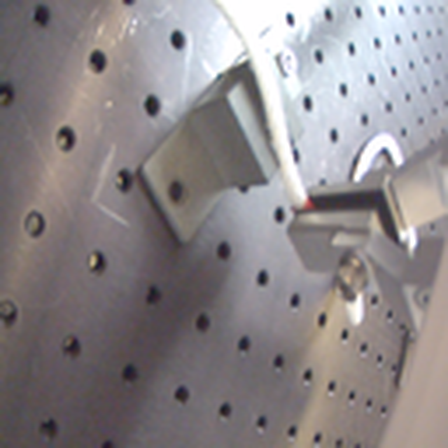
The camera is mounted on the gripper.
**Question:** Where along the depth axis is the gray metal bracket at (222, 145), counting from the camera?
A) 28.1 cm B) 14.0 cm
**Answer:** B)

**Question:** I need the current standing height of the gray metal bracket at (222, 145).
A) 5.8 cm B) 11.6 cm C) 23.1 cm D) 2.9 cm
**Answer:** D)

